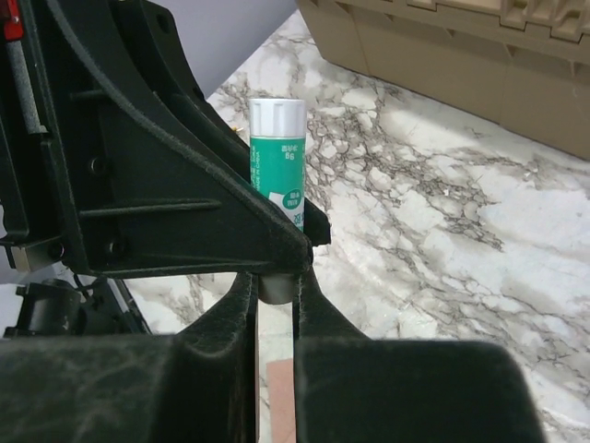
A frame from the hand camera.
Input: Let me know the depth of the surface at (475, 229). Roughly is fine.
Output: 0.40m
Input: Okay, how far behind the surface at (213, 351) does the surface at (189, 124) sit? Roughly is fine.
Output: 0.08m
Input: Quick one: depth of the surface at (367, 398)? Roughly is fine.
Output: 0.03m
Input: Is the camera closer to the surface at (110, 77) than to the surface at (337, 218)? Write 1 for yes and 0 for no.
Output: 1
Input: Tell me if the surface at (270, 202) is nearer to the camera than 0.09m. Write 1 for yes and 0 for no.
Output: 0
